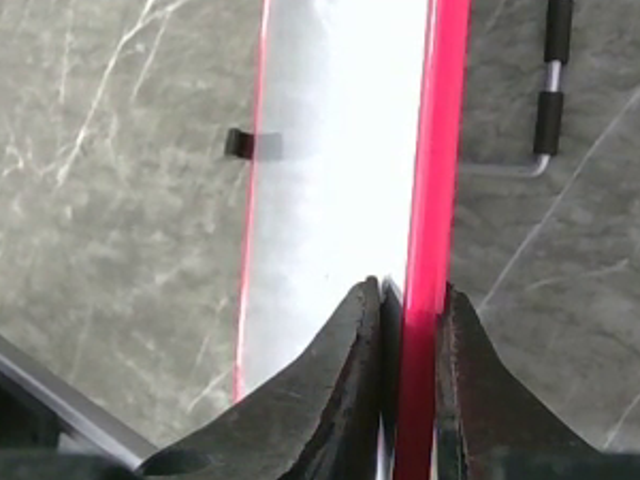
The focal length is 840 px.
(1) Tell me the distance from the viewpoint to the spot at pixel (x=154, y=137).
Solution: 505 mm.
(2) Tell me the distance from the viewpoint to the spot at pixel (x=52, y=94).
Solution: 572 mm.
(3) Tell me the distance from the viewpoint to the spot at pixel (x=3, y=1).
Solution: 611 mm.
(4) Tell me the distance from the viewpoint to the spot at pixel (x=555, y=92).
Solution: 333 mm.
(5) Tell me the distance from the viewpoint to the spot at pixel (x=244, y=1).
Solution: 455 mm.
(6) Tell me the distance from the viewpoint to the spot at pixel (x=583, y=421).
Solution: 331 mm.
